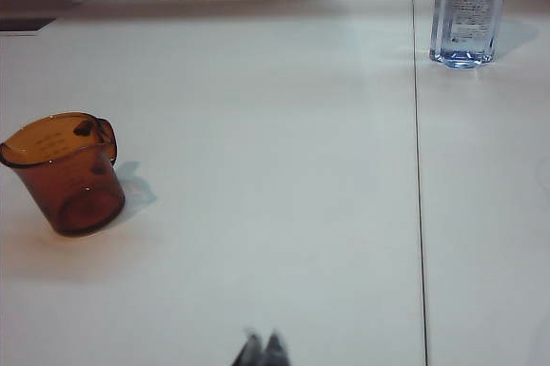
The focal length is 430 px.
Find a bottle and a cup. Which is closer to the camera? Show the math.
Bottle: at (469, 5), depth ≈ 38.6 cm
Cup: at (66, 173), depth ≈ 25.8 cm
Compare the depths: 25.8 < 38.6
Answer: cup
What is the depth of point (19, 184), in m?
0.336
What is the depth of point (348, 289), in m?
0.237
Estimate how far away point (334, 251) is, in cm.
25.9
